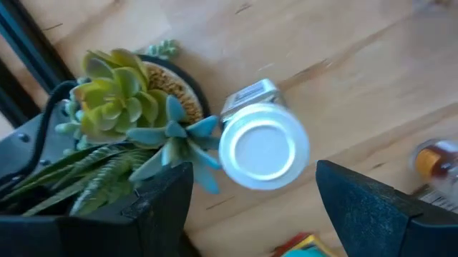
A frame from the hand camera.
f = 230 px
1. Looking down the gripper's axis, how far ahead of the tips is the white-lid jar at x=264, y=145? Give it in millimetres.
9
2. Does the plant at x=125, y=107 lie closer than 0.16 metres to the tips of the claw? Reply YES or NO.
YES
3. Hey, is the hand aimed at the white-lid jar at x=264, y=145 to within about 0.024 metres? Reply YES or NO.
YES
